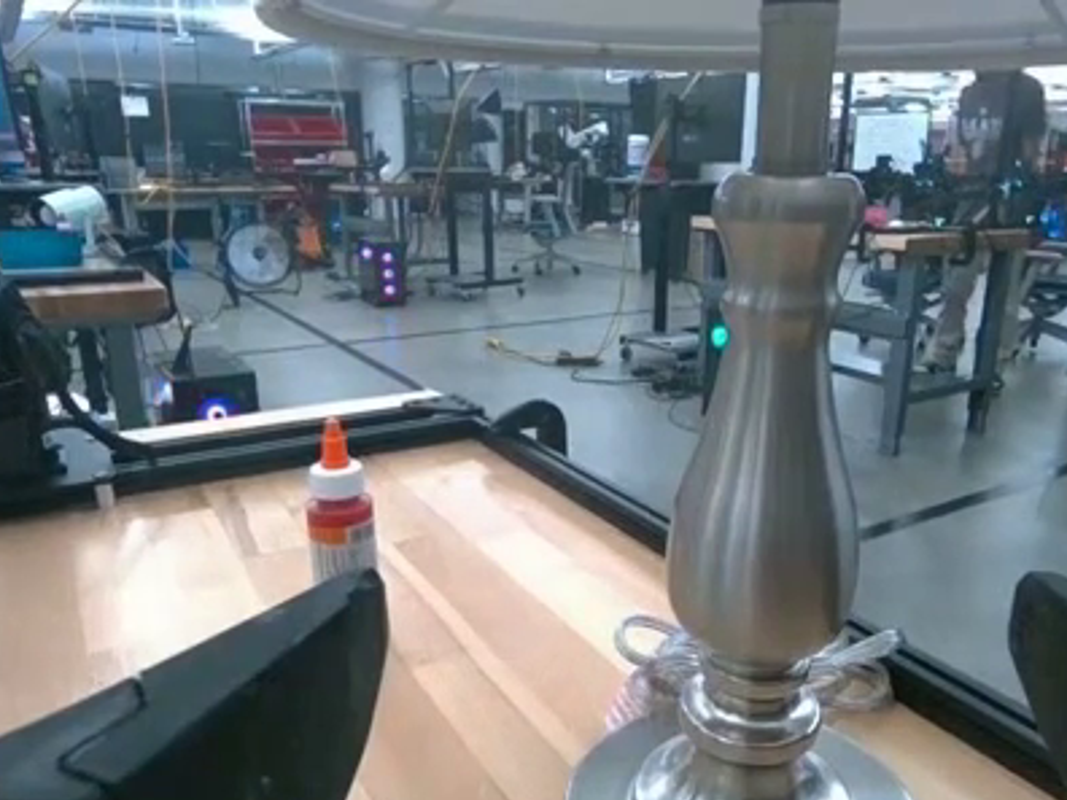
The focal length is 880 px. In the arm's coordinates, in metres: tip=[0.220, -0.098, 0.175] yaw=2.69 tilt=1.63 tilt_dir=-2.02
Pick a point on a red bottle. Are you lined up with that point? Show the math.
Red bottle: at (340, 502)
Spot straight below the gripper: below the picture
Offset right in the picture: about -0.149 m
Offset up in the picture: about 0.332 m
Picture right, in the arm's axes = (cos(yaw), sin(yaw)) = (cos(2.69), sin(2.69)) = (-0.900, 0.436)
Picture up, in the arm's axes = (-sin(yaw), cos(yaw)) = (-0.436, -0.900)
Move = offset right * picture right + offset up * picture up = -0.149 * (-0.900, 0.436) + 0.332 * (-0.436, -0.900) = (-0.011, -0.364) m
New position = tip + move = (0.220, -0.098) + (-0.011, -0.364) = (0.209, -0.462) m
Distance to move = sqrt((-0.011)^2 + (-0.364)^2) = 0.364 m
Lined up (within 0.02 m)? 0.364 >= 0.02, so no
